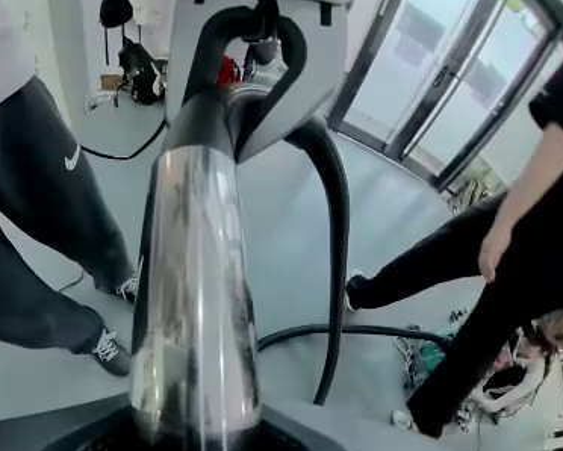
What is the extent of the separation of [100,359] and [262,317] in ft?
2.193

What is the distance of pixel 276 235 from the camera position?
127.4 centimetres

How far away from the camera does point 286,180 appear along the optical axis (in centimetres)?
168.2

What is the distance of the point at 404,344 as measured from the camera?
3.833ft

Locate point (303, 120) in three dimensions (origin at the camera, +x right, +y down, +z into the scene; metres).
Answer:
(0.016, -0.064, 0.146)

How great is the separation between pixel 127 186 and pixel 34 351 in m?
0.996

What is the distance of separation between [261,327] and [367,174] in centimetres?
194.2

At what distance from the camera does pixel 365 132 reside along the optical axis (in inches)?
109.04

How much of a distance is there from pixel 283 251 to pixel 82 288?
98.3cm

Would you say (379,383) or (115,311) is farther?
(379,383)

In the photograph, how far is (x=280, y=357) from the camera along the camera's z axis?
84.2 centimetres

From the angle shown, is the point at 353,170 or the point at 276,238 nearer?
the point at 276,238

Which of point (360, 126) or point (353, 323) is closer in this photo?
point (353, 323)

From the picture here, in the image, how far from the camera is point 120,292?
2.240 feet

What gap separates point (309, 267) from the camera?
4.002 feet

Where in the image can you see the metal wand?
(197,282)

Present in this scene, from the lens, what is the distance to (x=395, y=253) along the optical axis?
1685 millimetres

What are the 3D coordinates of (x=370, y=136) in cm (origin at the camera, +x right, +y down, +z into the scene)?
(105.2, -102.9, 279.4)
